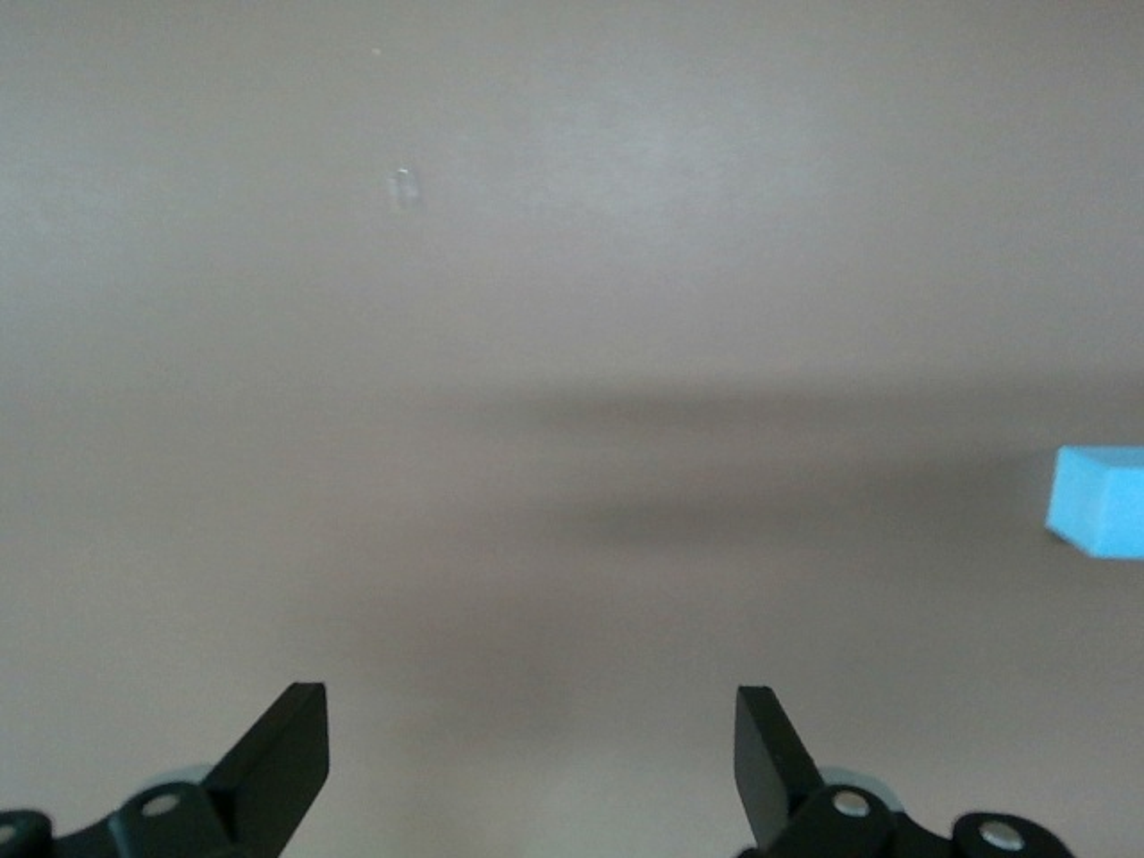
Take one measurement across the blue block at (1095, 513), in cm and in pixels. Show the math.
True size ≈ 7.5 cm
Opposite edges: (1094, 557), (1097, 448)
Apparent size = √((1097 - 1094)² + (557 - 448)²) = 109 px
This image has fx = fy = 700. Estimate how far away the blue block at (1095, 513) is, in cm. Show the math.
Depth = focal length × true size / apparent size = 700 × 7.5 / 109 = 48.2 cm
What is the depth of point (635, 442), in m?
0.529
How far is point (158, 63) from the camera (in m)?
0.499
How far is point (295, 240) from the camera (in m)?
0.520
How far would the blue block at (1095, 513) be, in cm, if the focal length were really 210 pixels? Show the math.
Depth = focal length × true size / apparent size = 210 × 7.5 / 109 = 14.4 cm
